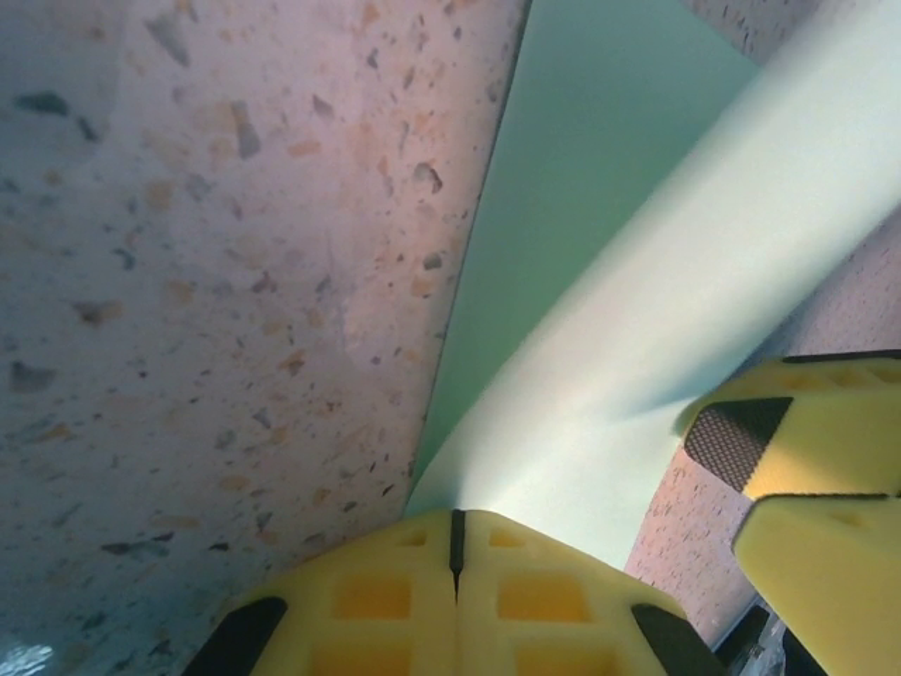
How far is the paper sheet at (565,447) from the tool's pointing line, up or down, in the wrist camera image, in mm?
up by 4
Which direction and how far sideways to align the fingertips with the paper sheet at (565,447), in mm?
right by 21
Question for the scene: gripper goes 10 millimeters ahead in its facing direction — is the paper sheet at (565,447) still beyond it? Answer yes or no.
yes
